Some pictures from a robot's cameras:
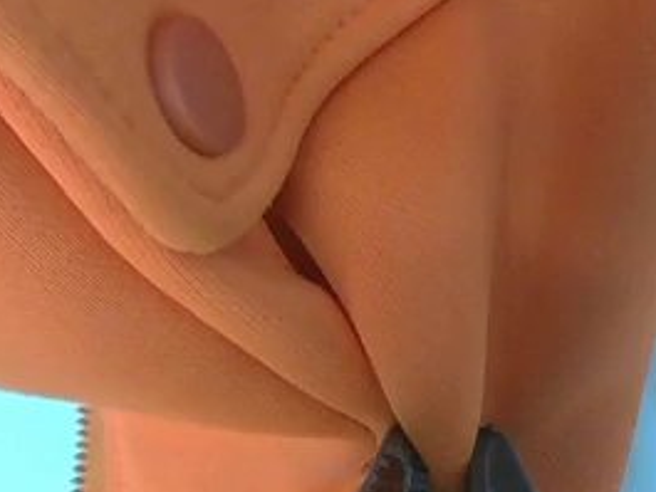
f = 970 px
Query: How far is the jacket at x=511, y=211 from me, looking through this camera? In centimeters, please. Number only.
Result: 14.0
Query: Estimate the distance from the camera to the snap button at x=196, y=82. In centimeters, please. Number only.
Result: 13.0
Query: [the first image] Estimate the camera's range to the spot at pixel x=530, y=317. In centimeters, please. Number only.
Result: 14.0
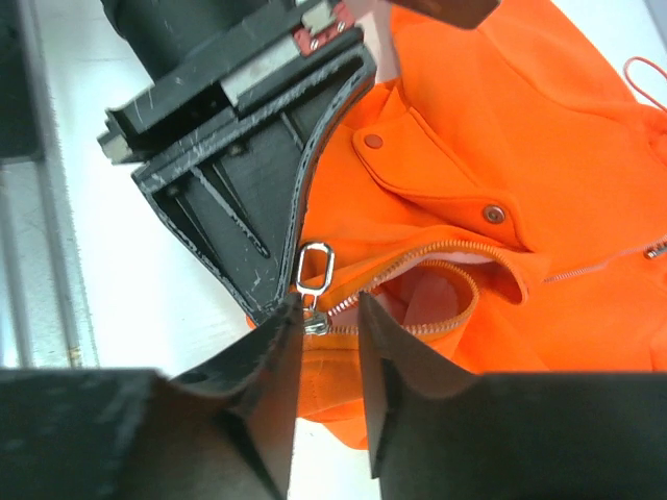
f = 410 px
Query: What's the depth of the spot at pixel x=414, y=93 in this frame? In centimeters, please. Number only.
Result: 34.7
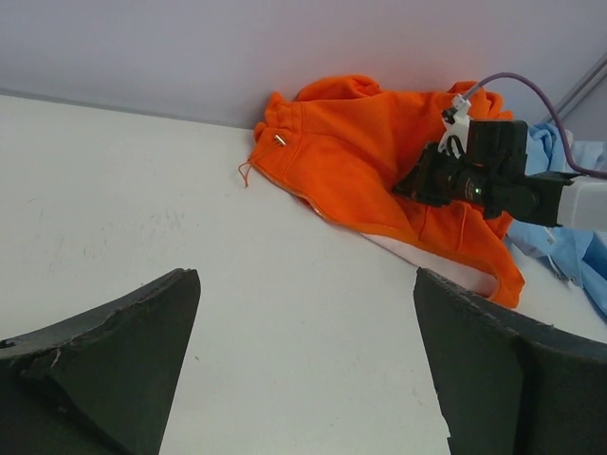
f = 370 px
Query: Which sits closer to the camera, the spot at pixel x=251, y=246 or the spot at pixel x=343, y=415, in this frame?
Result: spot at pixel x=343, y=415
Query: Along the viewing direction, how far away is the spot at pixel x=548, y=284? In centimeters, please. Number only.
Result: 69.3
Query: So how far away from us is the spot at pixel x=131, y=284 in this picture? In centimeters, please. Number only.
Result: 42.8
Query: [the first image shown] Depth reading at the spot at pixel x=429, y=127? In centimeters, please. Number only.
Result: 13.5
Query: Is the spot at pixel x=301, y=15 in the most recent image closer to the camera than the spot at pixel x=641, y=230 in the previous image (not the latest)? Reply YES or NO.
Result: NO
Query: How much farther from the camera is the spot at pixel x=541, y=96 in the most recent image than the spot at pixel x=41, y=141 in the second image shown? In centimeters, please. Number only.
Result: 46.2
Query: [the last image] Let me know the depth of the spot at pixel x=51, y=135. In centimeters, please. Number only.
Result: 53.3
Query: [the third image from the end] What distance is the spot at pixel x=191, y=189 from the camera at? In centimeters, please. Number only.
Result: 12.6
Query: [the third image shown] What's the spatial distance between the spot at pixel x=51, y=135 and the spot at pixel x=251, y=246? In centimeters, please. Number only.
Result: 33.4
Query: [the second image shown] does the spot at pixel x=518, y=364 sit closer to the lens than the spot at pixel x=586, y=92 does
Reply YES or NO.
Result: YES
